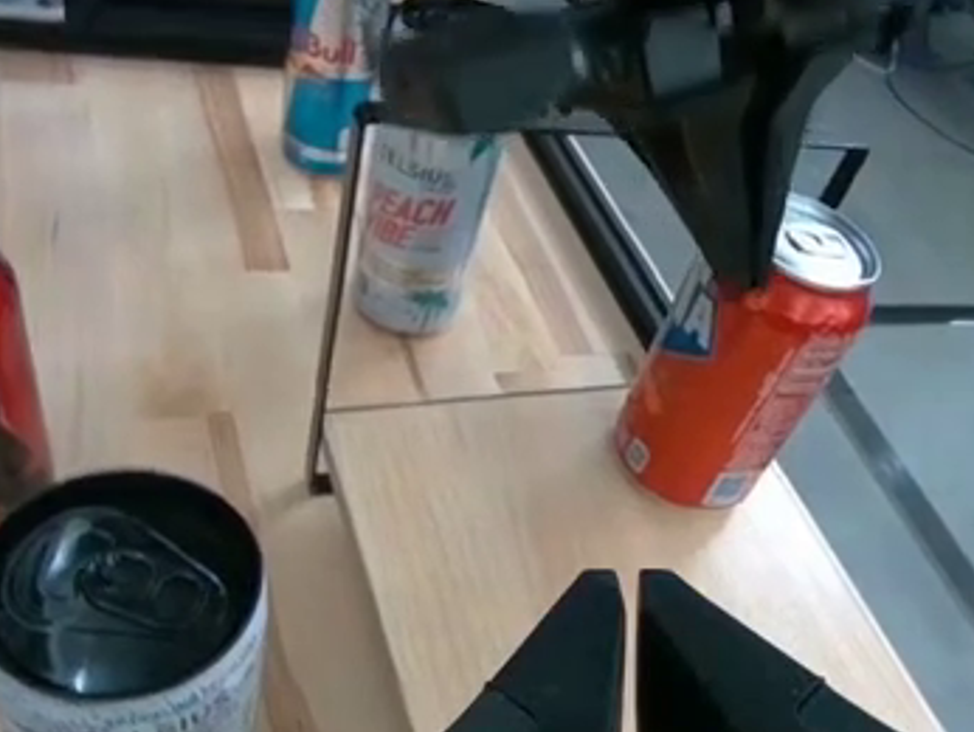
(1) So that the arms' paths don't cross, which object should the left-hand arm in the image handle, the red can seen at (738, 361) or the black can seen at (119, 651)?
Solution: the black can
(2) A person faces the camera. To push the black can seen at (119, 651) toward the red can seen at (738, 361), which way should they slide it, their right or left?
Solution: left
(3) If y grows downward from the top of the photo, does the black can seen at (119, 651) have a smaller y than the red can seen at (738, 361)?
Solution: no
